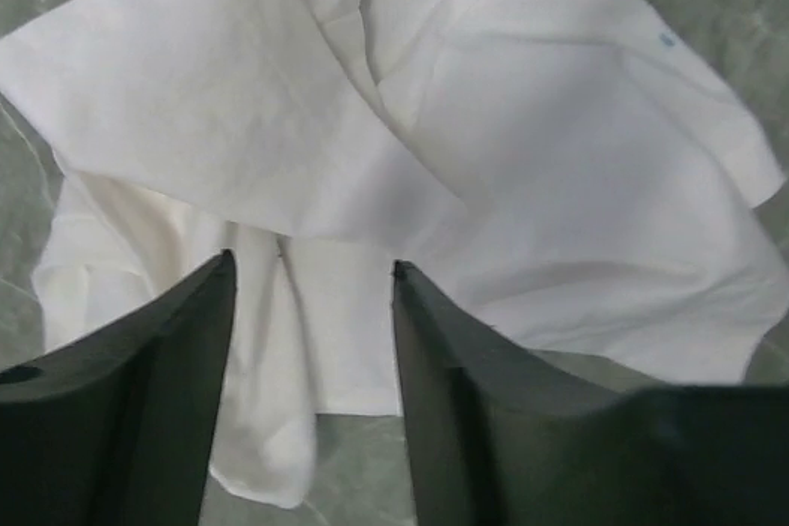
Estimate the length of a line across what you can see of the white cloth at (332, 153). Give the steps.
Physical size ≈ 30.6 cm
Opposite edges: (52, 232), (692, 52)
Size in the image = √((692 − 52)² + (232 − 52)²) = 665 px
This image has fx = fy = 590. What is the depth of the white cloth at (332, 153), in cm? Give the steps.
Depth = focal length × physical size ÷ size in the image = 590 × 30.6 ÷ 665 = 27.1 cm
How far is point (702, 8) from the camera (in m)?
0.24
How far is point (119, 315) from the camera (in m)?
0.29
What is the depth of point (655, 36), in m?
0.24
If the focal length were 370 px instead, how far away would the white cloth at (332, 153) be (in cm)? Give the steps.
Depth = focal length × physical size ÷ size in the image = 370 × 30.6 ÷ 665 = 17.0 cm
